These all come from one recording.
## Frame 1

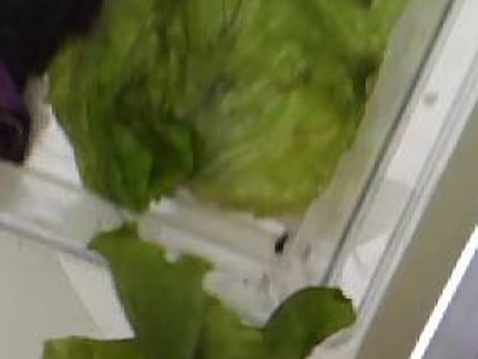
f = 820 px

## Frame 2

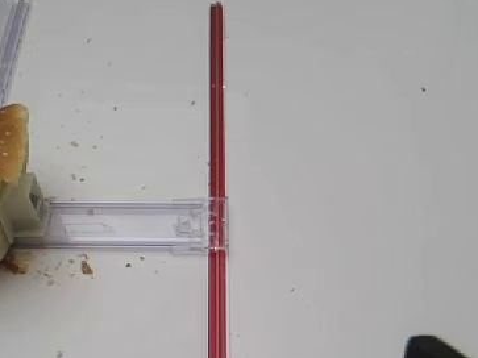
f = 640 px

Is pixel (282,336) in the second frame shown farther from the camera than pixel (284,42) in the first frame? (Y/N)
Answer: Y
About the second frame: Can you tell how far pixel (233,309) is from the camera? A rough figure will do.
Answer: 37 centimetres
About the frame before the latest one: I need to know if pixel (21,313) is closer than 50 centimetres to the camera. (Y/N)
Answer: Y
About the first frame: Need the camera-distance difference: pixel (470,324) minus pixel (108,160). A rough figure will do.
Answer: 4 centimetres
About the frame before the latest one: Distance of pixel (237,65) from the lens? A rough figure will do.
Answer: 23 centimetres
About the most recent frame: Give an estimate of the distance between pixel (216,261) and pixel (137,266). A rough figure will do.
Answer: 5 centimetres
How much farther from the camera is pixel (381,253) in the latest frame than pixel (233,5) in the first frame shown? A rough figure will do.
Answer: 17 centimetres
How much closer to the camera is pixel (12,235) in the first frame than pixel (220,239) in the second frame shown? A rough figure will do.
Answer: 14 centimetres
